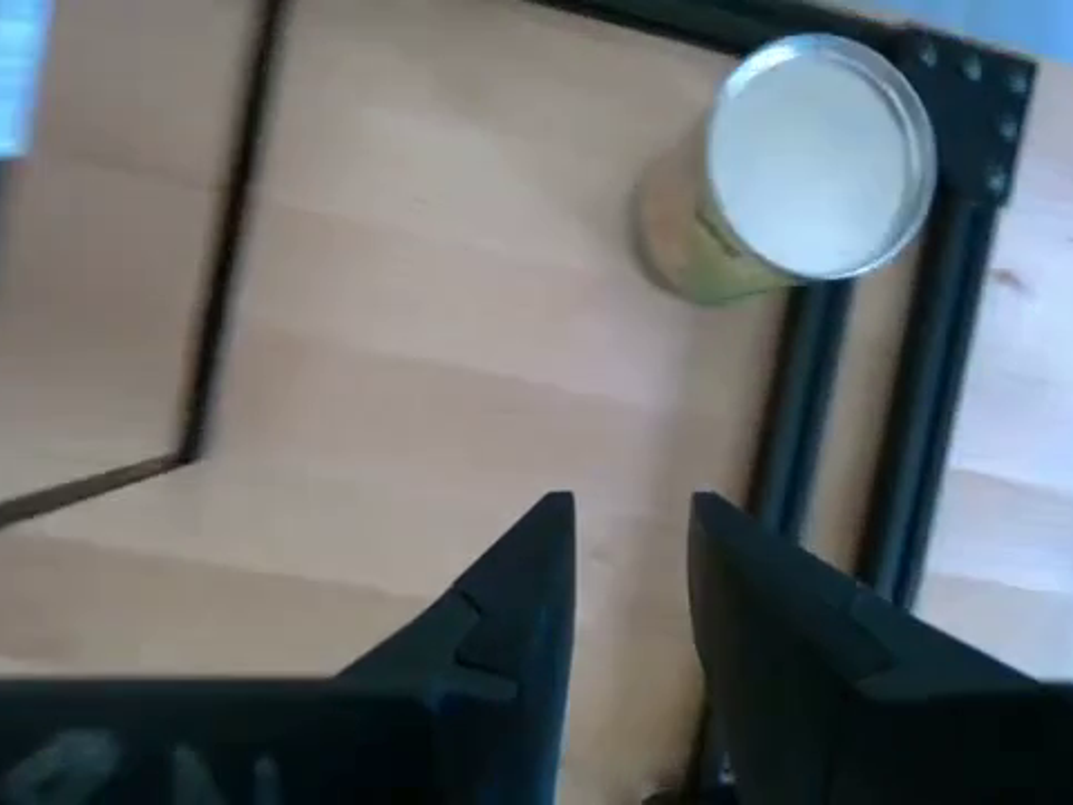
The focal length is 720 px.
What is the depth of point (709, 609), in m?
0.098
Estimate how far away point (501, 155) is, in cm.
28.8
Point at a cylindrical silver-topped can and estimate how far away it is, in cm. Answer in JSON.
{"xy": [785, 200], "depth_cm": 21.3}
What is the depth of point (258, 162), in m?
0.277
